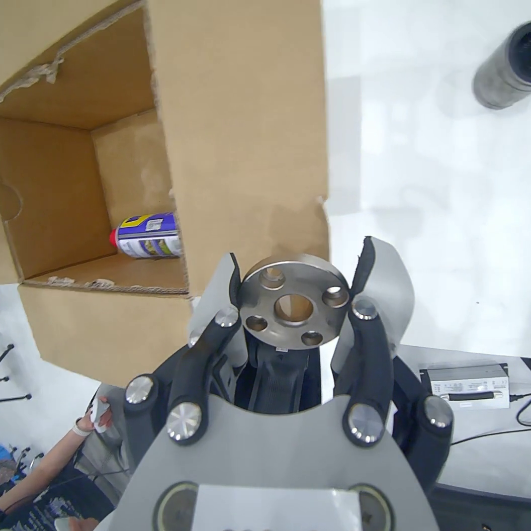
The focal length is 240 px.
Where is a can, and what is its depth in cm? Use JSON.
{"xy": [151, 235], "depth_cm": 32.3}
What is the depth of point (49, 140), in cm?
32.4
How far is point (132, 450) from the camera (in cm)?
6.0
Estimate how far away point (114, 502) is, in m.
0.66
